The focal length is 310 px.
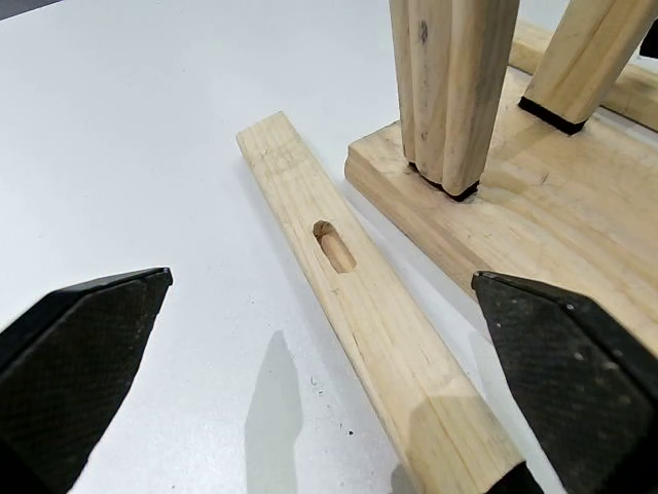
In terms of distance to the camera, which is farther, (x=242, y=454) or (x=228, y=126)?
(x=228, y=126)

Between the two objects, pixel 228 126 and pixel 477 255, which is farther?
pixel 228 126

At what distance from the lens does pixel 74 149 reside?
0.716ft

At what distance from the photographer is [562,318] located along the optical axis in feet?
0.200

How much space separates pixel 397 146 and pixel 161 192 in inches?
5.76

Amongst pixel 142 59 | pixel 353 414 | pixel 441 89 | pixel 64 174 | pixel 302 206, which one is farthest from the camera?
pixel 142 59

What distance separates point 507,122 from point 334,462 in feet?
0.650

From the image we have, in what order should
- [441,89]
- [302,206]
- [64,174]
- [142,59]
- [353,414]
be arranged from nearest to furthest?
[441,89], [353,414], [302,206], [64,174], [142,59]

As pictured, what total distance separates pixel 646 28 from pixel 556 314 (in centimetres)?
17.2

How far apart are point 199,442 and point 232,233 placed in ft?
0.343

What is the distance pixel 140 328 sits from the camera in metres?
0.082

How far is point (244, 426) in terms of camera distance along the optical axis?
0.425 feet

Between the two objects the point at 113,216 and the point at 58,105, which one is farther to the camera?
the point at 58,105

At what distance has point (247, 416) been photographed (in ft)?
0.431

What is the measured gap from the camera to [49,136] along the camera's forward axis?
0.744 feet

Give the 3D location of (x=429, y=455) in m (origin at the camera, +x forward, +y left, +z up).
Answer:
(0.103, -0.033, -0.063)

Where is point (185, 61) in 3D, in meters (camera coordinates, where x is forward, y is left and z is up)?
(0.277, 0.127, 0.179)

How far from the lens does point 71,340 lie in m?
0.060

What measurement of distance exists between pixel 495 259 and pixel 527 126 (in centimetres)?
9.9

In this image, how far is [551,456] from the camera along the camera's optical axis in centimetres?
6.4

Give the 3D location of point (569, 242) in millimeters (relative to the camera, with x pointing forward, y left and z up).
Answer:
(138, -107, 9)

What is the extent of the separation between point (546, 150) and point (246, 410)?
199 mm

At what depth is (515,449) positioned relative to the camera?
0.103 meters
